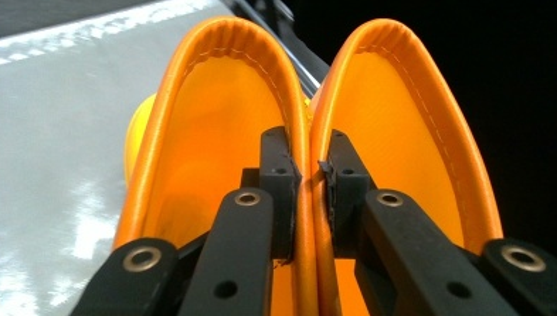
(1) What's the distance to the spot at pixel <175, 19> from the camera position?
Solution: Roughly 611 millimeters
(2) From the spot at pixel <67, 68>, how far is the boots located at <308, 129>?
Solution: Roughly 533 millimeters
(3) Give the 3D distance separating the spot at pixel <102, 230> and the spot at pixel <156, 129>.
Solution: Roughly 391 millimeters
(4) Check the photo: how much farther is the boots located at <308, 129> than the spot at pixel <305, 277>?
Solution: Roughly 25 millimeters
